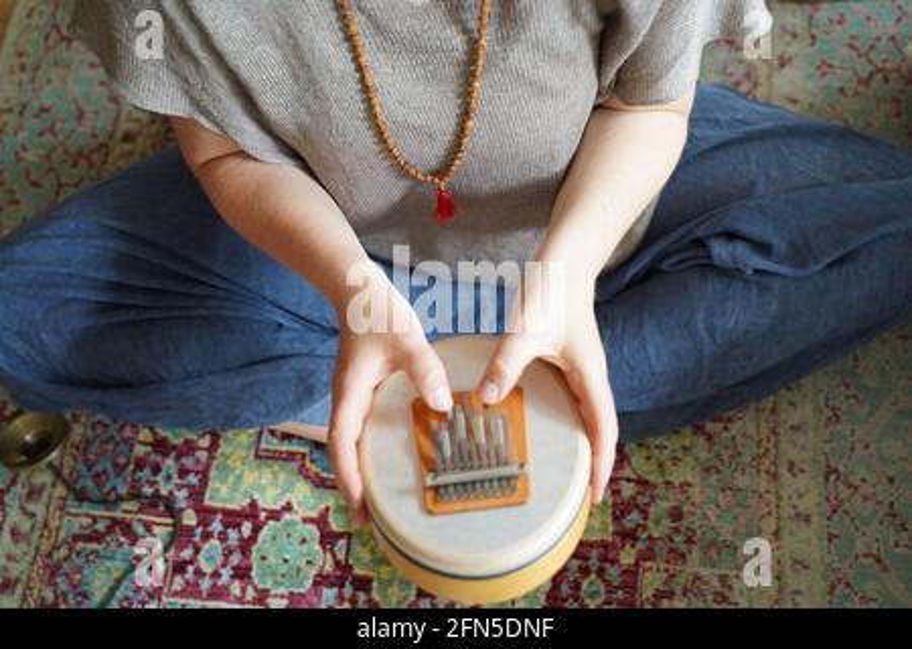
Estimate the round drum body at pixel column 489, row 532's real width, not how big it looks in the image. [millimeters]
169 millimeters.
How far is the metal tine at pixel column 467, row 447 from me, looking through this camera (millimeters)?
1130 millimeters.
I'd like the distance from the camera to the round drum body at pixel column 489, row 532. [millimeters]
1123 millimeters.
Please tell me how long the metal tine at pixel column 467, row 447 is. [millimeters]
70 millimeters.
